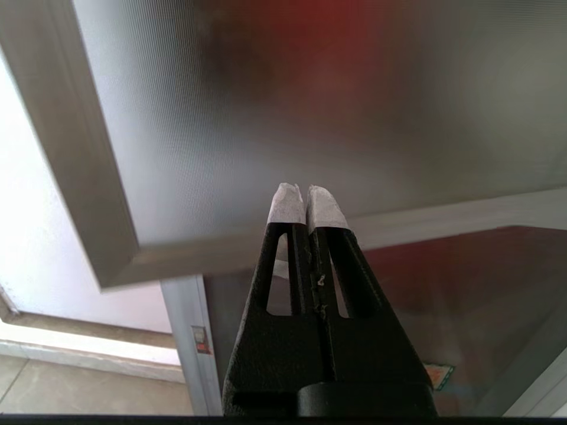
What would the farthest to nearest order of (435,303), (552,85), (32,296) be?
(32,296), (435,303), (552,85)

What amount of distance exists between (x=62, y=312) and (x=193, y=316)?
70.2 cm

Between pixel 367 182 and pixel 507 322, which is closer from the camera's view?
pixel 367 182

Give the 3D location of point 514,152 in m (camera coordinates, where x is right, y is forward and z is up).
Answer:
(0.228, 0.384, 0.059)

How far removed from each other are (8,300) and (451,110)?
1.256 metres

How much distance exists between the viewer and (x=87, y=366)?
1.180m

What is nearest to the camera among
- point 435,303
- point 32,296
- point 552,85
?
point 552,85

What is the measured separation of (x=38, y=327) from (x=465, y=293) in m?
1.157

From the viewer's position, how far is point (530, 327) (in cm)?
53.5

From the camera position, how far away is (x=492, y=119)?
0.368 metres

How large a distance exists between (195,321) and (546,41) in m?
0.575

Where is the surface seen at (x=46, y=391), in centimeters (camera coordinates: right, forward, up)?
(-72.2, 112.5, -54.5)

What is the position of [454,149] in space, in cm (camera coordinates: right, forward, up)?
(16.7, 38.0, 6.2)

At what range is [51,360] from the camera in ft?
3.894

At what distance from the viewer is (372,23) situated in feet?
1.069

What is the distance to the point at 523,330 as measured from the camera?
0.541m

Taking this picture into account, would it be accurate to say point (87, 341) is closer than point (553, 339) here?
No

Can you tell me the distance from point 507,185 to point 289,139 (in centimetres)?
23.0

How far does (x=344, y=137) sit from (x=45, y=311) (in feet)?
3.658

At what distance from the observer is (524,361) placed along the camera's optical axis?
23.02 inches

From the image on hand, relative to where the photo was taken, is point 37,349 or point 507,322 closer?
point 507,322

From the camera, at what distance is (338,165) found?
0.391 meters

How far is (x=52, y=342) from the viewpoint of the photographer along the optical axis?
113.9cm
